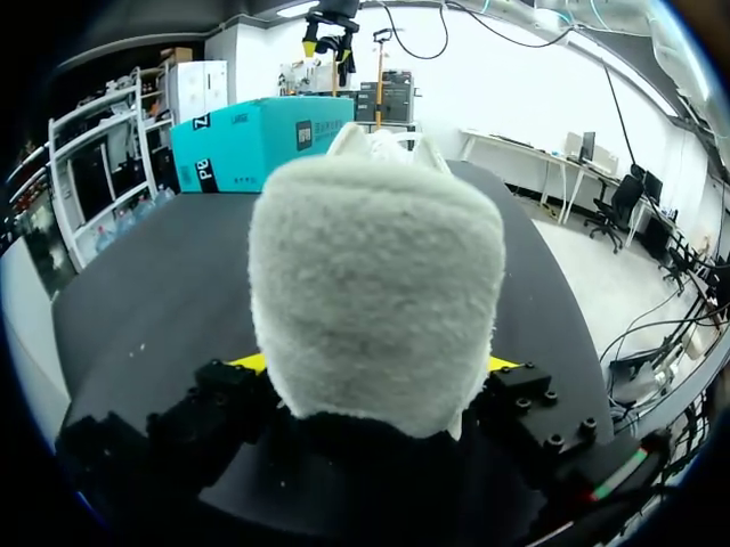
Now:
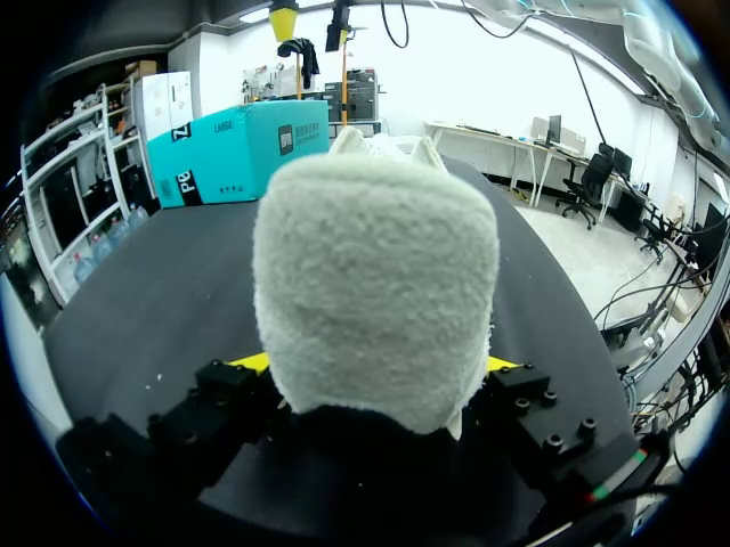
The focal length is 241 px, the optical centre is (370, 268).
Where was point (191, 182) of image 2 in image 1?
[208, 170]
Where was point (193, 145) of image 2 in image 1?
[211, 134]
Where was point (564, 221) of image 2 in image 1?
[590, 242]
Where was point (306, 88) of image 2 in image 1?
[341, 86]
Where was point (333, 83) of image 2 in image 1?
[369, 83]
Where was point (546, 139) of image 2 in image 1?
[579, 156]
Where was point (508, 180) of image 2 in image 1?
[538, 195]
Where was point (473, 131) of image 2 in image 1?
[507, 142]
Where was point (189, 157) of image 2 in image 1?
[208, 146]
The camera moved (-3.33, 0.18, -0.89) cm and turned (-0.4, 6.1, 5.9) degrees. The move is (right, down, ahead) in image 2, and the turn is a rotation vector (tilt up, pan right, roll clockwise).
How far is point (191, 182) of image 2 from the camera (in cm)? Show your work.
In image 1: (208, 170)
Lens distortion: too large to triangulate
Depth ≈ 32.1 cm
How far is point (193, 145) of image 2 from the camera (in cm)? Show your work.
In image 1: (211, 134)
Lens distortion: too large to triangulate
Depth ≈ 27.6 cm
